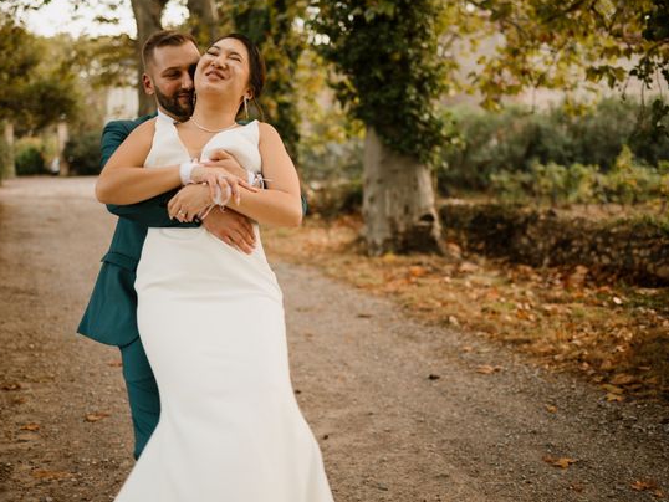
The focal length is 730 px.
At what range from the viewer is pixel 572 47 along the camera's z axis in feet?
32.2

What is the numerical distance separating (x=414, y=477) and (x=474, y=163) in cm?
1412

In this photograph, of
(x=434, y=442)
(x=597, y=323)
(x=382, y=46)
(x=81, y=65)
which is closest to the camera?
(x=434, y=442)

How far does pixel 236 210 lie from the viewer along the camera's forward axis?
2.72 metres

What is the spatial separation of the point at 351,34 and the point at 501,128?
25.1 ft

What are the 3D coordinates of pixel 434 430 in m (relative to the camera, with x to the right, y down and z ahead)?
(0.68, 1.22, 5.00)

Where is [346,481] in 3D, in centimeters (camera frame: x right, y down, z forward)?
(7, 131, 419)

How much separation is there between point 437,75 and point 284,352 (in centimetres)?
947

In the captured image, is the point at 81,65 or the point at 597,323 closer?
the point at 597,323

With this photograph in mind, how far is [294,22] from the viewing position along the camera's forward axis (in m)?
14.2

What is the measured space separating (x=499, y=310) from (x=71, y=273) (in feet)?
20.5

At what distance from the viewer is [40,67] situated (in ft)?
113

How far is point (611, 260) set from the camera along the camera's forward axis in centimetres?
980

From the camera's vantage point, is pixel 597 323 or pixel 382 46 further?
pixel 382 46

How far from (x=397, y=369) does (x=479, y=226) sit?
660 cm

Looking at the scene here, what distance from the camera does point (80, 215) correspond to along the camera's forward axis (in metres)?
19.0

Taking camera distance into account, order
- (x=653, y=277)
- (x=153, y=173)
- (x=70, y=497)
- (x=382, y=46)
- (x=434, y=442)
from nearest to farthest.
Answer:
(x=153, y=173)
(x=70, y=497)
(x=434, y=442)
(x=653, y=277)
(x=382, y=46)

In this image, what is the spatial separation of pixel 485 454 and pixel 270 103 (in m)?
11.4

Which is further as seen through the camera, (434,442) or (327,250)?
(327,250)

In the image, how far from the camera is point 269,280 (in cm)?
281

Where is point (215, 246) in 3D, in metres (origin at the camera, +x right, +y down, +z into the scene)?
(-0.44, -0.02, 2.72)

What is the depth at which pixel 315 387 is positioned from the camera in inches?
234

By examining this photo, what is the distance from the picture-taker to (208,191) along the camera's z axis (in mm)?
2594
